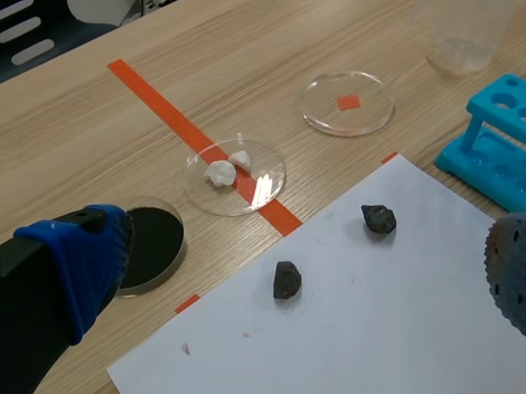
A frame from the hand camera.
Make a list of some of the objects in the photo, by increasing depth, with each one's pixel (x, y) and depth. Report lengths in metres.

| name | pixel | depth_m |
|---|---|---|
| black rock | [288, 281] | 0.318 |
| black rock | [379, 219] | 0.340 |
| black round dish | [158, 247] | 0.356 |
| white chunk | [221, 172] | 0.385 |
| clear glass dish | [252, 191] | 0.386 |
| white chunk | [241, 159] | 0.394 |
| clear glass dish | [355, 103] | 0.441 |
| red plastic block | [345, 102] | 0.444 |

